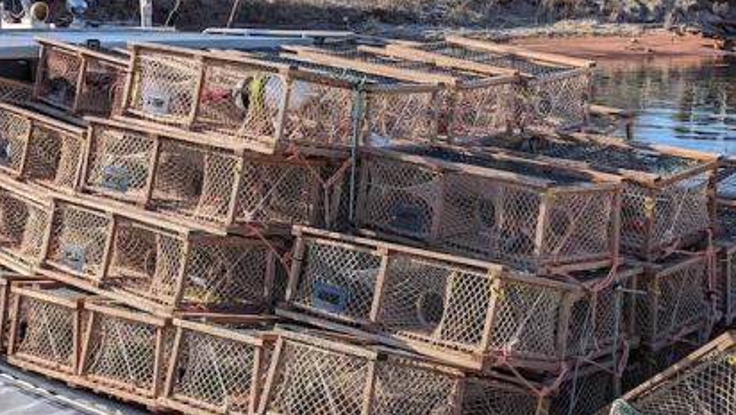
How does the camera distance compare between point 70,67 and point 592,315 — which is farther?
point 70,67

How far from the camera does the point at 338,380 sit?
19.0 feet

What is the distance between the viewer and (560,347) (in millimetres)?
5878

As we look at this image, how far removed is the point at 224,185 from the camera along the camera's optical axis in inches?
265

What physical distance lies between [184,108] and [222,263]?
1.08 metres

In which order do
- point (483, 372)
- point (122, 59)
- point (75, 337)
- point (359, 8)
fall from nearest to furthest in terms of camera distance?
1. point (483, 372)
2. point (75, 337)
3. point (122, 59)
4. point (359, 8)

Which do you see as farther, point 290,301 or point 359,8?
point 359,8

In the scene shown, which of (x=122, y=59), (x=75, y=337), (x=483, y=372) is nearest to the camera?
(x=483, y=372)

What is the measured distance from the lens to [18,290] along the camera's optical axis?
7.03 m

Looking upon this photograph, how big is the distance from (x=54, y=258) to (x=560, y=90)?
3.67m

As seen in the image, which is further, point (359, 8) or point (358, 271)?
point (359, 8)

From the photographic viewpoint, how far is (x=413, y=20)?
48.3 metres

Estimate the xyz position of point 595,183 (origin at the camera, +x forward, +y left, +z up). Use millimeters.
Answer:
(6465, -1167, 123)

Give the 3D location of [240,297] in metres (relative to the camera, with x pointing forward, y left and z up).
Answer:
(6.63, 0.68, -0.48)

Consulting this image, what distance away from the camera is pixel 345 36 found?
407 inches

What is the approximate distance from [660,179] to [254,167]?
2107mm

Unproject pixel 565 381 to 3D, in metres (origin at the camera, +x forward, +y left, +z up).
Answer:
(6.14, -0.97, -0.85)

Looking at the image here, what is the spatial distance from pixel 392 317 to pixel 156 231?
1.46m

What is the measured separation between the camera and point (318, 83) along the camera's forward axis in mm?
6542

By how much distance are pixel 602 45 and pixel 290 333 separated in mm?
41850

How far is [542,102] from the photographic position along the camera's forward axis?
28.8 ft

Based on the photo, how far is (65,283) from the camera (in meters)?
7.09

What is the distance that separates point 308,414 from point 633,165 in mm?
2738
